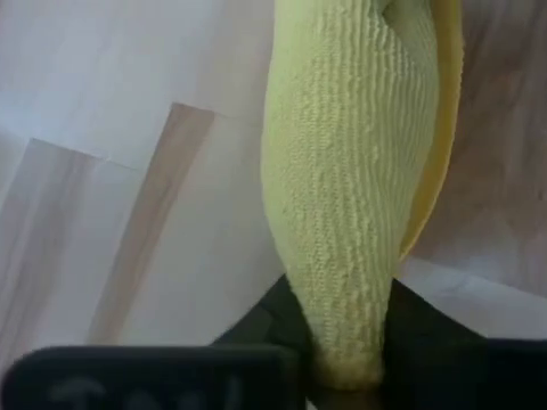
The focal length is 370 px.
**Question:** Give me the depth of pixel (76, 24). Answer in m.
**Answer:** From where the picture was taken, pixel (76, 24) is about 0.126 m away.

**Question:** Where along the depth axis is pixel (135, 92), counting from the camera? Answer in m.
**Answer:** From the lens, pixel (135, 92) is about 0.119 m away.

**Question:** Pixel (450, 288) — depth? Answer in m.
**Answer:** Measured from the camera, pixel (450, 288) is 0.101 m away.

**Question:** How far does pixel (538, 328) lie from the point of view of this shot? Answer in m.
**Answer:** From where the picture was taken, pixel (538, 328) is about 0.097 m away.

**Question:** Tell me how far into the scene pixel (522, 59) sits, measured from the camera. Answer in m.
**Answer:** Pixel (522, 59) sits 0.108 m from the camera.

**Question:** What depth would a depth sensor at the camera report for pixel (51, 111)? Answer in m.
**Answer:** By my estimate, pixel (51, 111) is 0.122 m from the camera.

